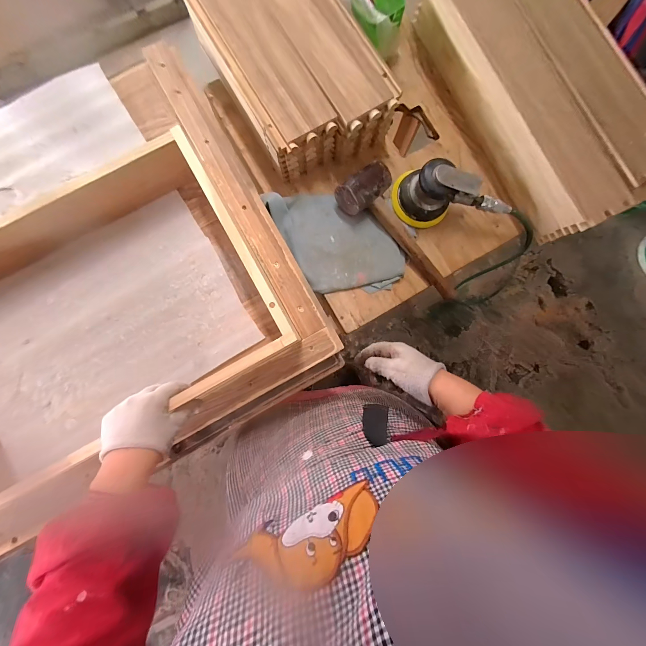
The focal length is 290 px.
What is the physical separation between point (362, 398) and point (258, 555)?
387 millimetres

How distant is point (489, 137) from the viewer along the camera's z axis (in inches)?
22.00

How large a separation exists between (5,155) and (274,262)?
0.527m

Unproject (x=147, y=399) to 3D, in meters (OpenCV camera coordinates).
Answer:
(-0.220, 0.096, 0.358)

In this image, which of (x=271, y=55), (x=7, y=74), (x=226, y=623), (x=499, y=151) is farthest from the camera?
(x=7, y=74)

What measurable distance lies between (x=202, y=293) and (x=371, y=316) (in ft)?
1.025

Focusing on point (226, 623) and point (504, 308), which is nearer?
point (226, 623)

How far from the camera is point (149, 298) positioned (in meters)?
0.494

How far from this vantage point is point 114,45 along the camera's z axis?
4.494 ft

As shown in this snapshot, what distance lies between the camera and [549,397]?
1302 mm

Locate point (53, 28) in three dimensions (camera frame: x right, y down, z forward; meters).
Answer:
(-1.181, -1.293, 1.251)

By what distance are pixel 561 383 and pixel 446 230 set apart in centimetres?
118.5

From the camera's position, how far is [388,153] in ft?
1.911

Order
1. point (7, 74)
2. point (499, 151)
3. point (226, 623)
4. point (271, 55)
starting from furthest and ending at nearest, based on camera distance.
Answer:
point (7, 74)
point (499, 151)
point (271, 55)
point (226, 623)

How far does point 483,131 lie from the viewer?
1.848 feet

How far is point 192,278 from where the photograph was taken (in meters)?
0.498

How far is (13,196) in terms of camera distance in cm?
50.8

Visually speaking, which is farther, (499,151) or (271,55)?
(499,151)

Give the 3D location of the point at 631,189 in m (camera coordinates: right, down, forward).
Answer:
(0.519, -0.225, 0.480)

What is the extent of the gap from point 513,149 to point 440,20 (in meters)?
0.276

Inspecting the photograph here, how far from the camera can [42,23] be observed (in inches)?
48.53

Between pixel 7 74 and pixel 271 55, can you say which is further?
pixel 7 74

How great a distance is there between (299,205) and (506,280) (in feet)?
3.861
